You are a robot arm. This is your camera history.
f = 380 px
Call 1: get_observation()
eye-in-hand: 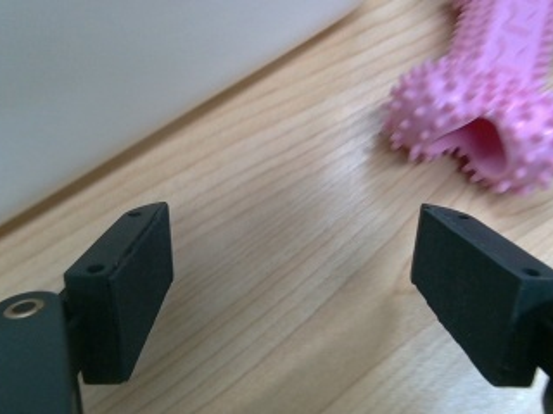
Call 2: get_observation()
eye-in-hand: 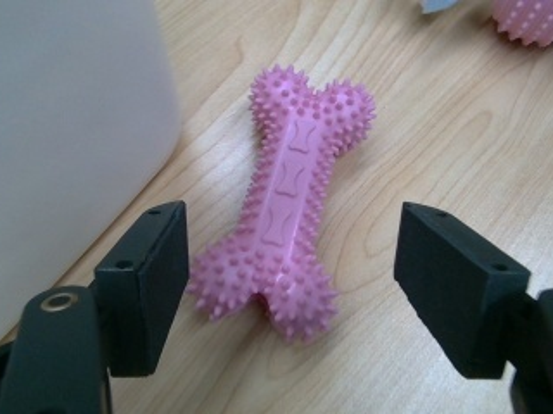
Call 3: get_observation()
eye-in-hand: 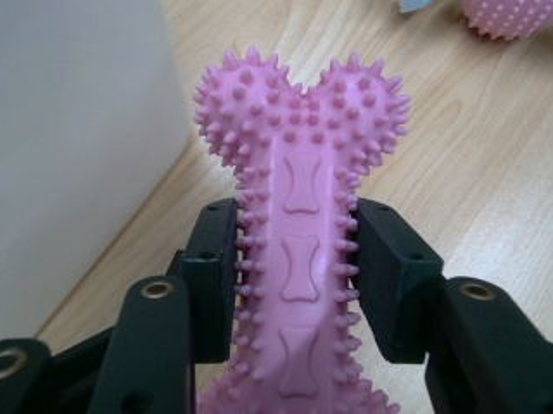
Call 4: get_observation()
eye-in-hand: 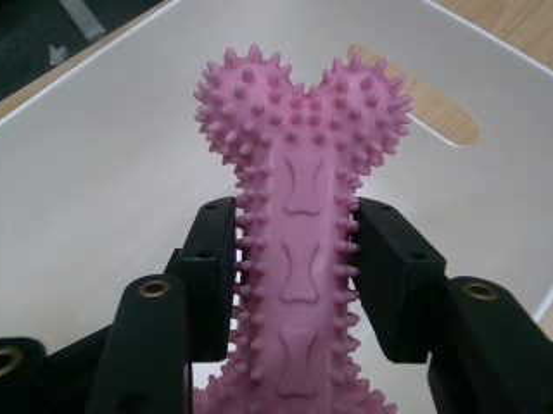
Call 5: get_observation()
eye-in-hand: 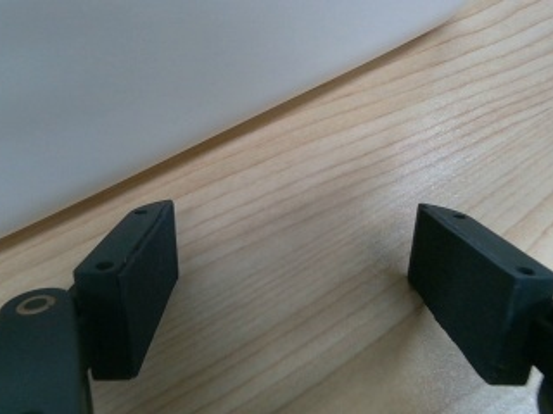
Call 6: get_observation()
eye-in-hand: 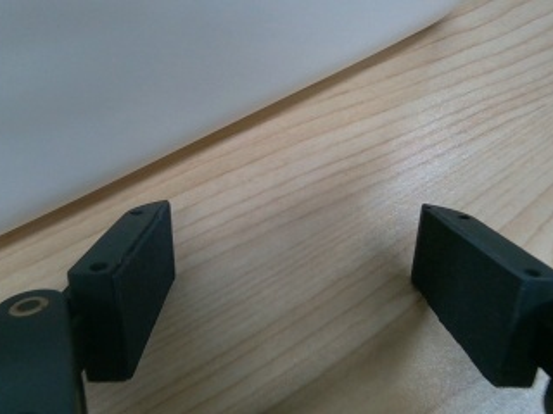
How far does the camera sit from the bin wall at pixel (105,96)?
0.093 m
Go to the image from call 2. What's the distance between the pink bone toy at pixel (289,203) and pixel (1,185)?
0.094 m
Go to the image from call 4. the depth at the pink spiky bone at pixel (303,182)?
0.091 m
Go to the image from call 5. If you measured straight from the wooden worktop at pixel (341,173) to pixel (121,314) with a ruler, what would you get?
0.085 m
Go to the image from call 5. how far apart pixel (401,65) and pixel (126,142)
0.112 m
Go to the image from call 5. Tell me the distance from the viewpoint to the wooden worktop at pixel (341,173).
0.126 m
